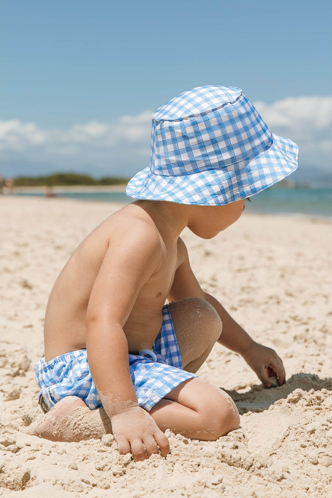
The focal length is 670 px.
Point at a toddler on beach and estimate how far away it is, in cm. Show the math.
Position in the image: (152, 268)
Endpoints: (101, 435), (233, 88)
Size in the image = sqrt((233 - 101)**2 + (435 - 88)**2) = 371 px
Actual size ~ 58.4 cm
Distance = focal length * actual size / size in the image = 670 * 58.4 / 371 = 105.5 cm
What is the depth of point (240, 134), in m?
1.064
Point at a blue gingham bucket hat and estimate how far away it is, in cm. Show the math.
Position in the image: (211, 150)
Endpoints: (131, 178), (293, 142)
Size in the image = sqrt((293 - 131)**2 + (178 - 142)**2) = 166 px
Actual size ~ 26.3 cm
Distance = focal length * actual size / size in the image = 670 * 26.3 / 166 = 106.2 cm
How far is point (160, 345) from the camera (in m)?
1.147
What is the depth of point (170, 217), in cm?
108.3
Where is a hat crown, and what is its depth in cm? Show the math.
Position in the image: (206, 131)
Endpoints: (151, 145), (262, 118)
Size in the image = sqrt((262 - 151)**2 + (145 - 118)**2) = 114 px
Actual size ~ 18.0 cm
Distance = focal length * actual size / size in the image = 670 * 18.0 / 114 = 105.8 cm
